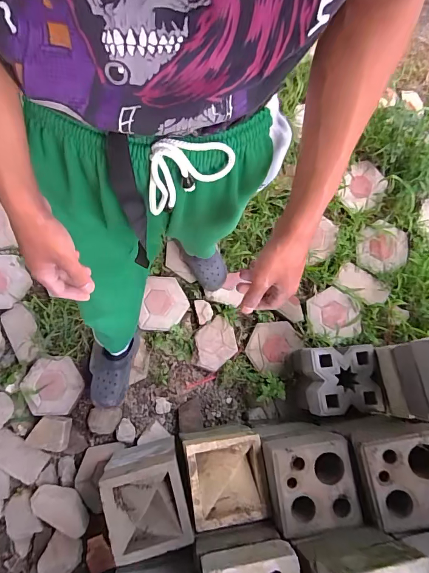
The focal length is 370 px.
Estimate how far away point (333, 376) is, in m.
1.10
